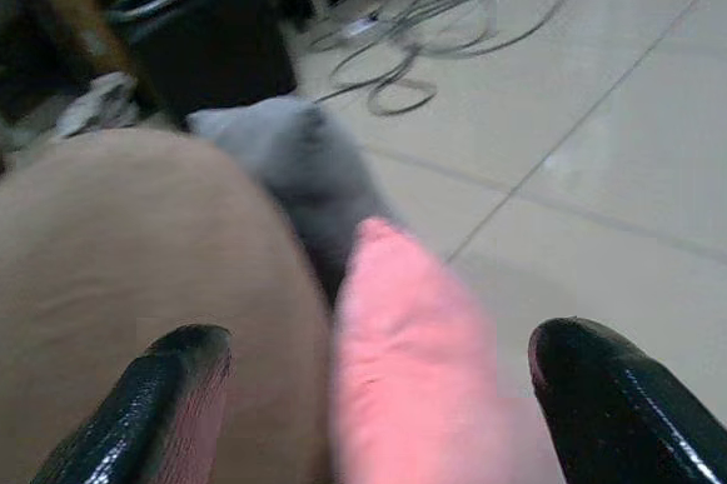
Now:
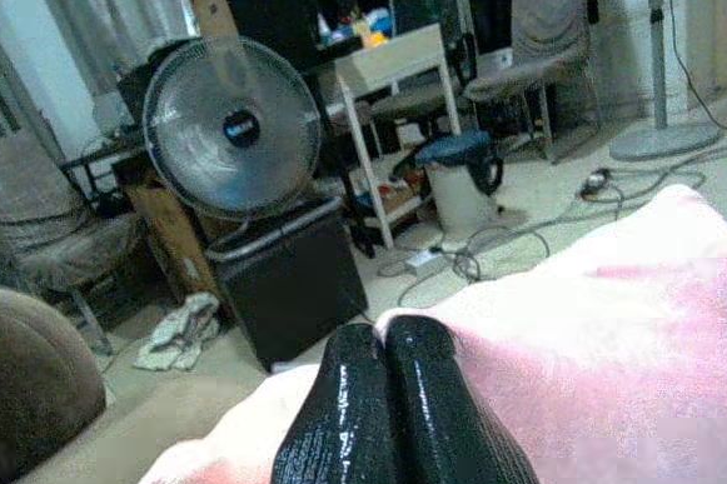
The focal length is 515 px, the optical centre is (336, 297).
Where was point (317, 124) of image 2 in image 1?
out of view
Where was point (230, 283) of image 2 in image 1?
[141, 47]
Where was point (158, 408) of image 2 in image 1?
[69, 156]
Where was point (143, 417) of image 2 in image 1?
[53, 165]
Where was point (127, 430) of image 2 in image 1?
[37, 178]
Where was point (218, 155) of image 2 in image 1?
out of view
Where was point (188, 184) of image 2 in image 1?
out of view
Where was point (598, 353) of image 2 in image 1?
out of view
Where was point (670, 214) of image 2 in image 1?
out of view
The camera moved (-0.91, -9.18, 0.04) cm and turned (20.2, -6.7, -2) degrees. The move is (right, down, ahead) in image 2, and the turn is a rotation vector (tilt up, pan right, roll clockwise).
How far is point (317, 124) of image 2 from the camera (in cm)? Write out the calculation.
Match in image 1: out of view, so can't triangulate
Estimated depth ≈ 140.3 cm
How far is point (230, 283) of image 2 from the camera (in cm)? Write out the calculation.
Match in image 1: (141, 47)
Lens distortion: small
With the camera's turn undone = (141, 47) rotated by (-20.2, 6.7, 2) degrees = (227, 246)
Parallax in y = 246 - 283 = -37 px
Pixels from centre = 246 - 297 = -51 px
Depth = (focal length · move down - pixels from centre · move ahead) / parallax = (515 · (-9.18) - (-51) · 0.04) / (-37) = (-4727.7 - (-2.04)) / (-37) = -4725.66 / (-37) = 127.7 cm
